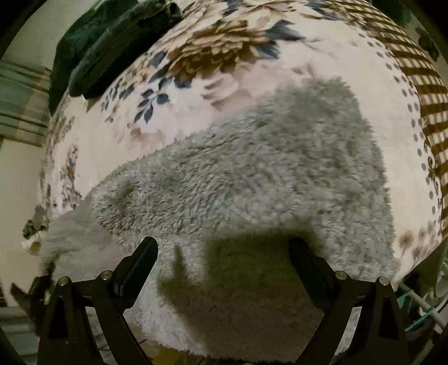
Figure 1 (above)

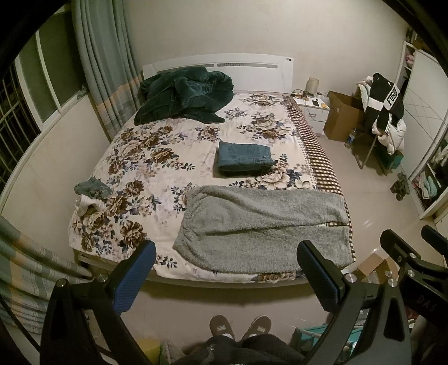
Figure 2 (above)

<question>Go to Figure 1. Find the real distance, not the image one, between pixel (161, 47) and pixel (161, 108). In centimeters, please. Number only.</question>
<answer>18.4</answer>
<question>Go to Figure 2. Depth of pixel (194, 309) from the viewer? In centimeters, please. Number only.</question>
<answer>92.5</answer>
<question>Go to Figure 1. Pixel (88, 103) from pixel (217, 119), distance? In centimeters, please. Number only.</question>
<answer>48.5</answer>
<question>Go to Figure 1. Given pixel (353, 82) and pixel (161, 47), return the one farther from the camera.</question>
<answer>pixel (161, 47)</answer>
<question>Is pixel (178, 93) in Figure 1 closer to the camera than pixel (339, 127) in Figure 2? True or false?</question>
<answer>True.</answer>
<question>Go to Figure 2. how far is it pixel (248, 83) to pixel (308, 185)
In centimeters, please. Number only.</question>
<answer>148.9</answer>
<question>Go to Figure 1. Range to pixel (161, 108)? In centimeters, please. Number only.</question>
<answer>21.4</answer>
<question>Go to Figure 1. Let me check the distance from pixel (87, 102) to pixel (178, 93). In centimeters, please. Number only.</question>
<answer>43.0</answer>
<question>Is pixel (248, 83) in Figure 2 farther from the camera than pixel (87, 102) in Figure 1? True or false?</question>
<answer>True.</answer>
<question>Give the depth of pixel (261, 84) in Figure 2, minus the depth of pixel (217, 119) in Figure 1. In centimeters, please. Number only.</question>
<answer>156.0</answer>
